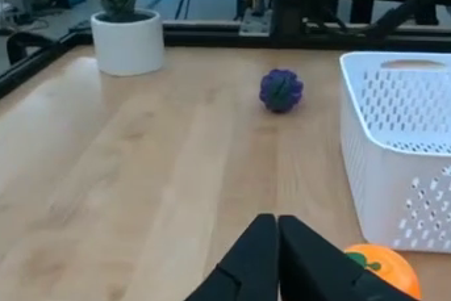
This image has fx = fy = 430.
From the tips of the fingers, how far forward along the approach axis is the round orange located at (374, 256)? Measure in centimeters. It's 10.7 cm.
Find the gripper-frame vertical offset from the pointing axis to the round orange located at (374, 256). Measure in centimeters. You'd move 7.4 cm down.
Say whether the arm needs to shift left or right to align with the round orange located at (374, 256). Going by the photo, right.
